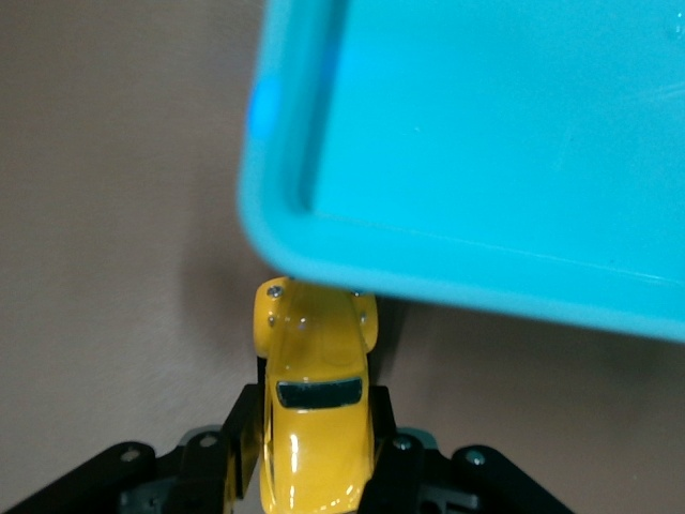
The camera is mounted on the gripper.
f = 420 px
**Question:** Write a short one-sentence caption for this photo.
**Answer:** A black robotic gripper holds a yellow toy car at the edge of a blue plastic tray.

**Question:** Camera-wise, the spot at pixel column 604, row 278 or the car at pixel column 313, row 411, which is closer?
**Answer:** car at pixel column 313, row 411

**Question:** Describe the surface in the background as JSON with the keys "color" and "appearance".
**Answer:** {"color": "grayish brown", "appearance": "plain and mostly smooth"}

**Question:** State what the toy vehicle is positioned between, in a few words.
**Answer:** The black gripper's two fingers

